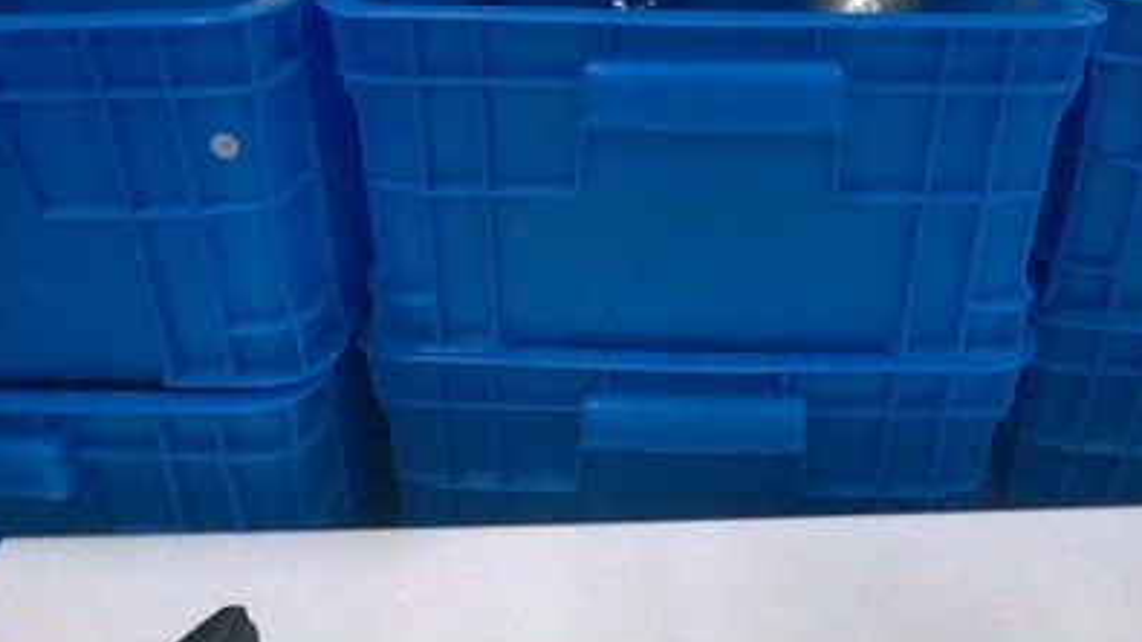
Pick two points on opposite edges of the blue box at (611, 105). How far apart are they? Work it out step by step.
Actual size ≈ 28.7 cm
Edge pixels: (359, 105), (1065, 105)
Size in pixels = 1065 - 359 = 706 px
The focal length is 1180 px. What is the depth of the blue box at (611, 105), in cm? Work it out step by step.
Distance = focal length * actual size / size in pixels = 1180 * 28.7 / 706 = 48.0 cm
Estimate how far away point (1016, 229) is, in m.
0.509
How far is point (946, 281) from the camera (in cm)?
51.9
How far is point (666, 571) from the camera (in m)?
0.487
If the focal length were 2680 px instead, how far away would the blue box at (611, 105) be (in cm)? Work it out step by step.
Distance = focal length * actual size / size in pixels = 2680 * 28.7 / 706 = 108.9 cm
